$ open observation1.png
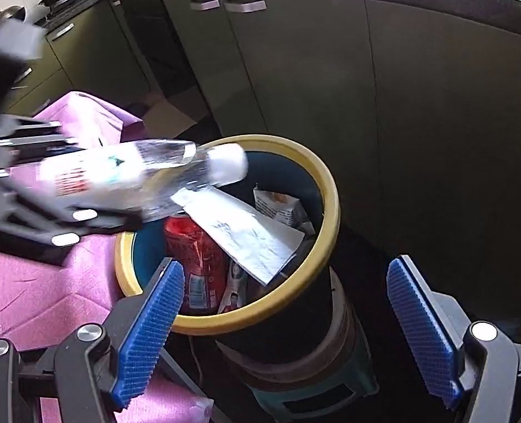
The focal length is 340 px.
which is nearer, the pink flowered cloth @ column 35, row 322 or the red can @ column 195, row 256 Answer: the pink flowered cloth
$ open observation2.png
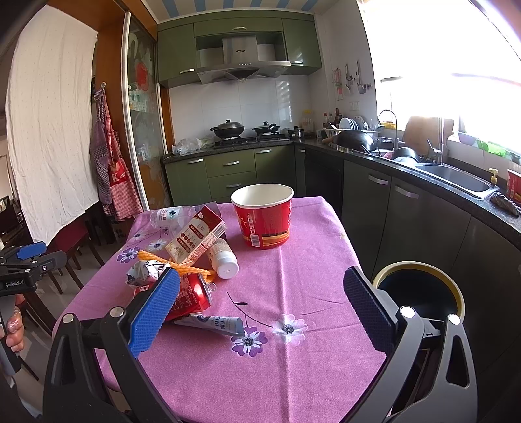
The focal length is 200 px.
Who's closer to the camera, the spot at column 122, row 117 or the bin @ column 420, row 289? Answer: the bin @ column 420, row 289
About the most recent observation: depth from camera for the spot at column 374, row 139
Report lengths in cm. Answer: 119.5cm
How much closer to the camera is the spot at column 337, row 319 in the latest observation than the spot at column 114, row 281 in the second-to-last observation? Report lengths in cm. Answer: 9.0cm
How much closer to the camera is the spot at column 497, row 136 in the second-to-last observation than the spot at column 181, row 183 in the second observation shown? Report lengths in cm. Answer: 150.3cm
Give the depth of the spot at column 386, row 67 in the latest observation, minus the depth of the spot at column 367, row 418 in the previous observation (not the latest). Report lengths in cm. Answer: 31.9cm
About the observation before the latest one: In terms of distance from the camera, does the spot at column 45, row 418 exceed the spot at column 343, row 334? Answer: no
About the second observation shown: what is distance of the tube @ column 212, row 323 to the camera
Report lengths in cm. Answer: 22.6cm
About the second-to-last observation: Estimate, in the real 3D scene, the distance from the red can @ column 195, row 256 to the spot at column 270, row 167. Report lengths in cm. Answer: 13.6cm
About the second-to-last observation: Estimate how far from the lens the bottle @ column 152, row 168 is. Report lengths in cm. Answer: 22.4cm
